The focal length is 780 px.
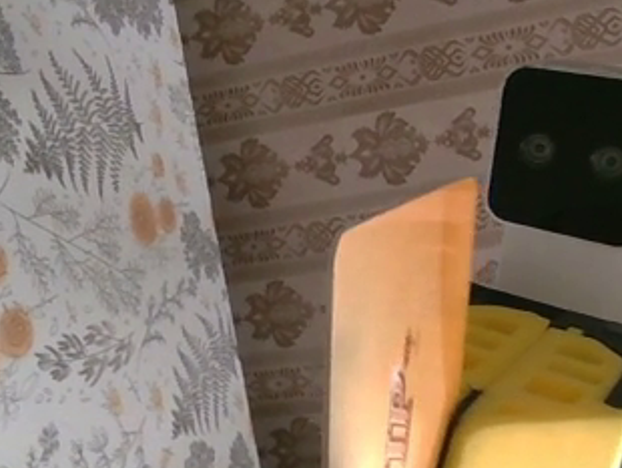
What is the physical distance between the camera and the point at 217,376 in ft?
2.190

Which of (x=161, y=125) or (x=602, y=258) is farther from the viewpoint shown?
(x=161, y=125)

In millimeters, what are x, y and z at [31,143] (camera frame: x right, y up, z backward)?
(-165, 53, -462)

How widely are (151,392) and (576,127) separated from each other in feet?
1.389

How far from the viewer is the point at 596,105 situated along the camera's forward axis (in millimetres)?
189

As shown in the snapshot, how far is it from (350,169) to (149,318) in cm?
26.5

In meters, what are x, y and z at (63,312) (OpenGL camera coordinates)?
(-0.147, -0.047, -0.464)

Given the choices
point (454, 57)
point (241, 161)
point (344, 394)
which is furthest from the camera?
point (241, 161)

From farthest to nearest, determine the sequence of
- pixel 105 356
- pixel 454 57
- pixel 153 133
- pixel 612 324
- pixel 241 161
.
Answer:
1. pixel 241 161
2. pixel 454 57
3. pixel 153 133
4. pixel 105 356
5. pixel 612 324

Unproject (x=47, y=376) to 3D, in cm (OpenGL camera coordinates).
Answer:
(-14.9, -8.1, -43.9)

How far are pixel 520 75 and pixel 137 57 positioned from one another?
46.5 cm

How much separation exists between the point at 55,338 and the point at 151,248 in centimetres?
14.4

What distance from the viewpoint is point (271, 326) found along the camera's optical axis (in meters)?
0.780

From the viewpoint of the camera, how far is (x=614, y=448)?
5.25 inches

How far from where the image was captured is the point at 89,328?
49.0 centimetres

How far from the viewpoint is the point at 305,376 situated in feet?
2.542

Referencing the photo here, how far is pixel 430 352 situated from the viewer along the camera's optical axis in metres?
0.109

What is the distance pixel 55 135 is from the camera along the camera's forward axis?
0.487 metres

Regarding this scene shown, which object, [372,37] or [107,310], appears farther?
[372,37]

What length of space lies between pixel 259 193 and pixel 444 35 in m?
0.229

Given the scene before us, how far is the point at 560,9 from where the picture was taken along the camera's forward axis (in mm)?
679

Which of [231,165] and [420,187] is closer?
[420,187]

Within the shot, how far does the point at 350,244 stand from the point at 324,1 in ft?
2.269
